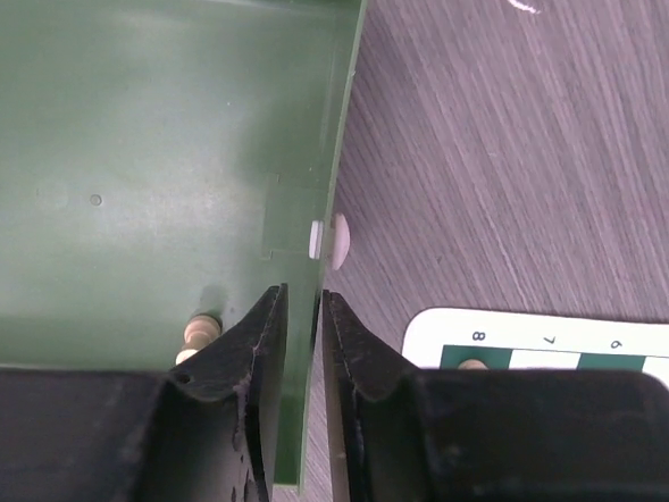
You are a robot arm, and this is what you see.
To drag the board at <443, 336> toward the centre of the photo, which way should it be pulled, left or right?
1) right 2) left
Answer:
2) left
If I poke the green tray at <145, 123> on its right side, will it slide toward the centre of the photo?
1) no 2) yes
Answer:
1) no
